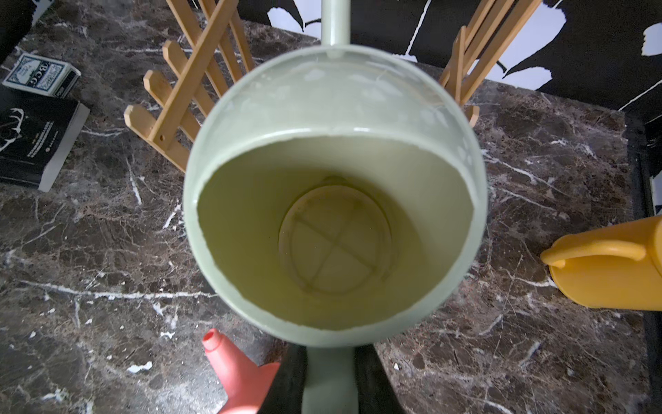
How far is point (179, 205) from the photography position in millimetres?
353

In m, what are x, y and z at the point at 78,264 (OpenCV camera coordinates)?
(-0.354, 0.068, 0.327)

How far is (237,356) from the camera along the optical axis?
220 mm

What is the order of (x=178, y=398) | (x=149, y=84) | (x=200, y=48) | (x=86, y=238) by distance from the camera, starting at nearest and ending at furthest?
(x=149, y=84), (x=200, y=48), (x=178, y=398), (x=86, y=238)

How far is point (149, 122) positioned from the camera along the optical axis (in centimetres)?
21.8

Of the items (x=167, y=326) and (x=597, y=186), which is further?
(x=597, y=186)

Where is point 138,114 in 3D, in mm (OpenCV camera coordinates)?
(-168, -81, 205)

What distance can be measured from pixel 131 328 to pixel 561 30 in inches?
28.60

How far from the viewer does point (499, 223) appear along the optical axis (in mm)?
351

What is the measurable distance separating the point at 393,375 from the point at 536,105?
1.589ft

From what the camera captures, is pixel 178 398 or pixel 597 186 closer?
pixel 178 398

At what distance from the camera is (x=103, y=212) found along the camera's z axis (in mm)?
348

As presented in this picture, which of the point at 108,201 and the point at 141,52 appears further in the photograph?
the point at 141,52

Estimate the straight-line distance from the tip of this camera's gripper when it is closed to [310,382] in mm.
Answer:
28

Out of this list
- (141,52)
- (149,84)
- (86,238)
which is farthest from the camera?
(141,52)

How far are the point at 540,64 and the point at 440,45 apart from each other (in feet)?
0.549

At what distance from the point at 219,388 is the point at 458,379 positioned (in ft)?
0.991

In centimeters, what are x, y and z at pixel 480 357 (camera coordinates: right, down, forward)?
(19.9, 17.6, 30.2)

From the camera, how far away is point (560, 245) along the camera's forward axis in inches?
11.94

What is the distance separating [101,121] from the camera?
1.288ft

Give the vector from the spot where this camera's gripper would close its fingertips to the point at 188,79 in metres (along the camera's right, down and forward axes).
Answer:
(-0.147, -0.181, 0.148)

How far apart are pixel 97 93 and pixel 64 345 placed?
37.9 centimetres

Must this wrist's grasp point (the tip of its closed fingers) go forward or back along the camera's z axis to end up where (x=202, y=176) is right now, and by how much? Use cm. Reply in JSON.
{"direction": "back", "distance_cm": 2.8}

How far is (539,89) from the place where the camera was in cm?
42.6

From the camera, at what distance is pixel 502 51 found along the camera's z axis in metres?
0.181

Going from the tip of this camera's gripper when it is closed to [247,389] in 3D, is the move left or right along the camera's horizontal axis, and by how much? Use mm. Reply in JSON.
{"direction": "left", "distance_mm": 73}
